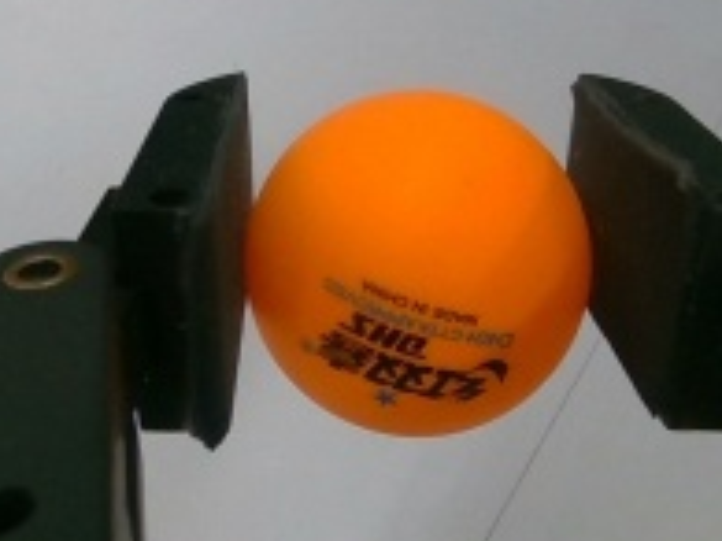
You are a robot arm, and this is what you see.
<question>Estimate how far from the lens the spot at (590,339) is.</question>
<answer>Maybe 27 centimetres.</answer>
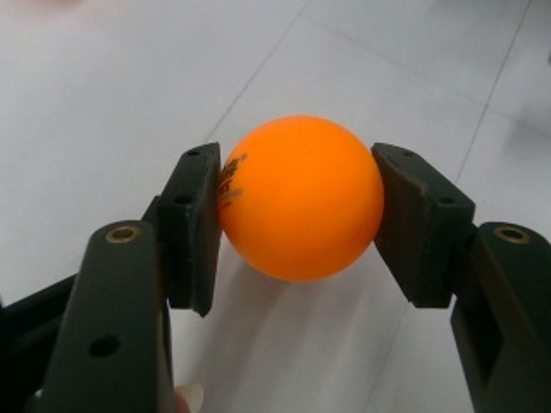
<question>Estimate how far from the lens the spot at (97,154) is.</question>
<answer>Maybe 14 centimetres.</answer>
